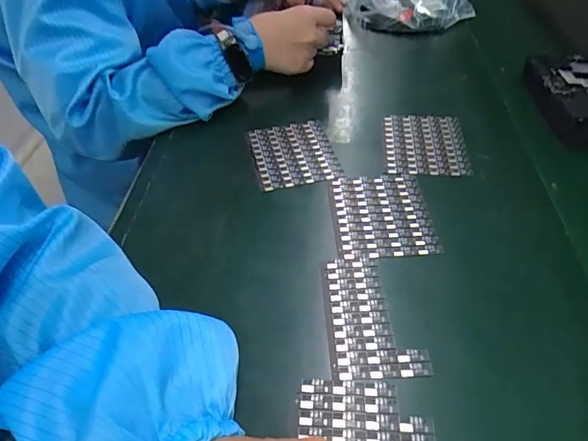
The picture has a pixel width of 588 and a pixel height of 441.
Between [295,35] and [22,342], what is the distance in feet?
1.658

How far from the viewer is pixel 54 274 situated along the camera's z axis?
0.876 ft

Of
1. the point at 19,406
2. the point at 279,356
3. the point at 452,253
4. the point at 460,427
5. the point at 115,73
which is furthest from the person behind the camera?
the point at 115,73

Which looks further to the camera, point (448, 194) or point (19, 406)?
point (448, 194)

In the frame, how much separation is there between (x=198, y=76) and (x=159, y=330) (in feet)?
1.078

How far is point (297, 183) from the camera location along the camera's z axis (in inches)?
16.92

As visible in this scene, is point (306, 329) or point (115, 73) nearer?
point (306, 329)

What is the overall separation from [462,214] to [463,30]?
1.584 ft

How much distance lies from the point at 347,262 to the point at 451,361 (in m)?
0.106

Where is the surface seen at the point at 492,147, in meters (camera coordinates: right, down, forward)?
(0.214, -0.078, 0.478)

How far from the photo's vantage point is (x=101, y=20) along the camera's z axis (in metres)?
0.495

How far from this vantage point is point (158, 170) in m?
0.451

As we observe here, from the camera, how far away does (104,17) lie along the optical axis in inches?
19.75

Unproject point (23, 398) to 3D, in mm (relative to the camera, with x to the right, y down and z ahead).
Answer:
(-139, 91, 228)

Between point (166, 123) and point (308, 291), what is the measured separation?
278 millimetres

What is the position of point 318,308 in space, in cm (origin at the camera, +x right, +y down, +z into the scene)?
(1.8, 6.5, 32.8)

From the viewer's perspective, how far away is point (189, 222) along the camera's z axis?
15.72 inches

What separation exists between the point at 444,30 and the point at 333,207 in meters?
0.481

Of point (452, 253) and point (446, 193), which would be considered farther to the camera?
point (446, 193)

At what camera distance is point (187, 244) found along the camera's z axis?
14.84 inches

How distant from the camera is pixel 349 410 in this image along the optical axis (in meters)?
0.274

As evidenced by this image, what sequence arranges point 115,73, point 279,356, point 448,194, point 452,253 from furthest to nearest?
point 115,73 → point 448,194 → point 452,253 → point 279,356

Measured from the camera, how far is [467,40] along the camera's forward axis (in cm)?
78.6
